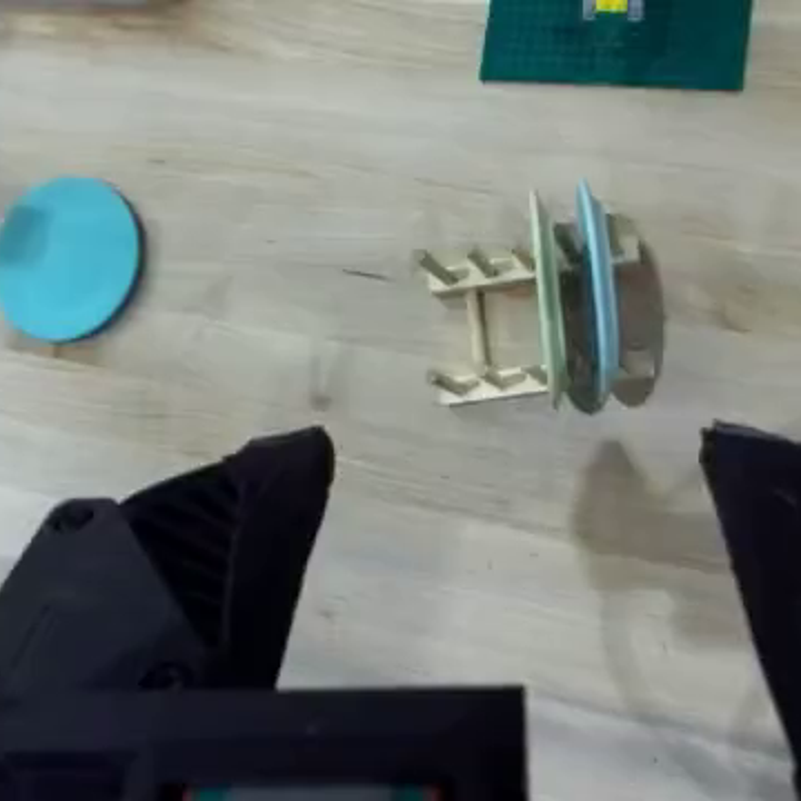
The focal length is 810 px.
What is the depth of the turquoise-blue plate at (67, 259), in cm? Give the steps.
Actual span ~ 11.5 cm
Opposite edges: (68, 179), (68, 341)
Span in pixels = 341 - 179 = 162 px
Distance = focal length * actual span / span in pixels = 810 * 11.5 / 162 = 57.5 cm
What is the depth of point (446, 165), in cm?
51.1
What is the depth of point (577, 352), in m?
0.430
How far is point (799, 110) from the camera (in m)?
0.468
